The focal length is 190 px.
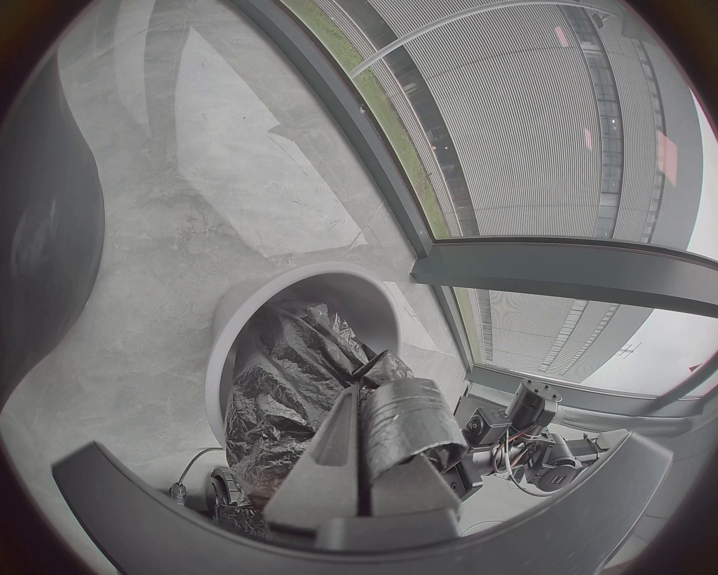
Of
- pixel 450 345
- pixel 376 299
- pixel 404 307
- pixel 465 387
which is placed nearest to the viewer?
pixel 376 299

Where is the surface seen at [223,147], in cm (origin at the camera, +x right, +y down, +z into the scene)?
(-21.7, -22.5, 22.5)

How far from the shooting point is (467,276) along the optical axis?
1.620 ft

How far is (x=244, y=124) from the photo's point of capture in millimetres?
236

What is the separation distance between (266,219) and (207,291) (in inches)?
6.16

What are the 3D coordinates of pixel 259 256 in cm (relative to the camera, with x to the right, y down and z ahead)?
(-17.6, -5.7, 31.8)

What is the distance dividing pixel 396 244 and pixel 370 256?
4.65 inches

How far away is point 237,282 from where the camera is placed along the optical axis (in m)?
0.300

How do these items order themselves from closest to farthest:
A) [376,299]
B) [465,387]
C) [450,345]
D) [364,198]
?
1. [376,299]
2. [364,198]
3. [450,345]
4. [465,387]

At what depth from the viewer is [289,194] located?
32.1 cm

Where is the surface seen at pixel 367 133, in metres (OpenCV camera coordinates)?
(0.019, -0.366, 0.383)

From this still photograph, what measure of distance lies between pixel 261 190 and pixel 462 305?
0.961 metres

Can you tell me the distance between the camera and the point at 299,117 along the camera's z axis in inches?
11.72

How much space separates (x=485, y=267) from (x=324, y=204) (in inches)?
17.34

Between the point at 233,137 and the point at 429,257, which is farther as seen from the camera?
the point at 429,257

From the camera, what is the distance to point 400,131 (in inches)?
15.88

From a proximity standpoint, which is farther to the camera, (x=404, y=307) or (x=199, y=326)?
(x=404, y=307)

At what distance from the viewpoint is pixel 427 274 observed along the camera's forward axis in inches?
22.93

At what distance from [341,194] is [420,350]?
648mm

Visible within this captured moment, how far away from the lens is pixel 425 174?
0.479 metres

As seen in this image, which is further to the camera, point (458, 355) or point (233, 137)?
point (458, 355)

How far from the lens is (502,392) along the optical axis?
1.271m

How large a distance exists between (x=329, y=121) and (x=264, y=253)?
0.328m
